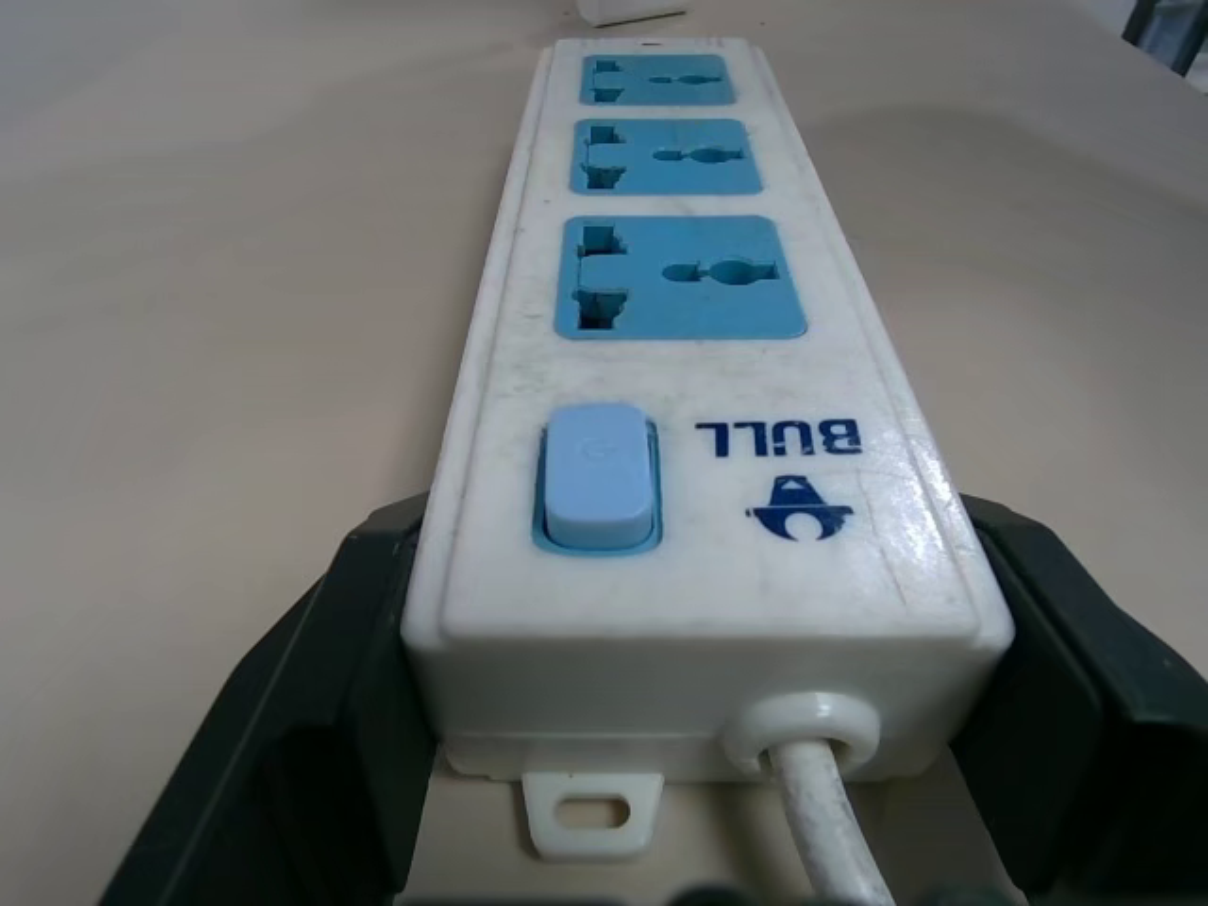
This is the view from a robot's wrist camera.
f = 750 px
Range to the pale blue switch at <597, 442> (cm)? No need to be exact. about 8 cm
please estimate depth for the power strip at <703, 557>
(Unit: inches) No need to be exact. about 3 in
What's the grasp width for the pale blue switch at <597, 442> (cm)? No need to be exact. about 1 cm
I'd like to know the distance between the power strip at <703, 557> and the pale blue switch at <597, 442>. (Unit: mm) about 16 mm
